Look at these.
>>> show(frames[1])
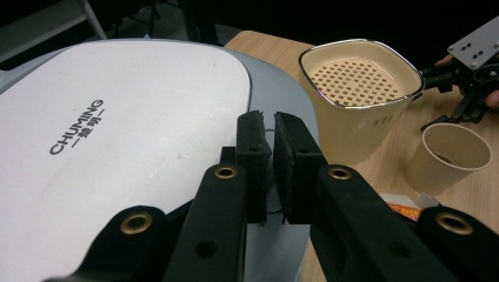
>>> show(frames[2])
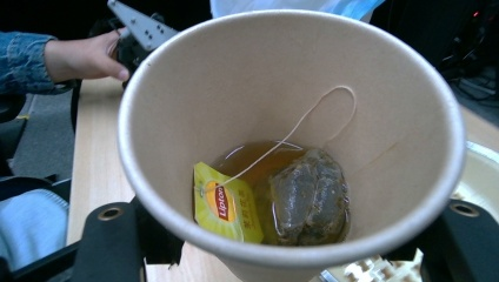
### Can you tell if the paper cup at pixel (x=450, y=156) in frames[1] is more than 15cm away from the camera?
Yes

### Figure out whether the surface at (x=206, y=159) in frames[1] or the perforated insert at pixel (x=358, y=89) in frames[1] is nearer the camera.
The surface at (x=206, y=159) in frames[1]

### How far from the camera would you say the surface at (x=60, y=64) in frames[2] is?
38.4cm

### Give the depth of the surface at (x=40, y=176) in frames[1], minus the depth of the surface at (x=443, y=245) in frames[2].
5.1cm

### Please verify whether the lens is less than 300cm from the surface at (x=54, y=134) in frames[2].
Yes

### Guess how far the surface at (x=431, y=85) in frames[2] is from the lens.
6.9cm

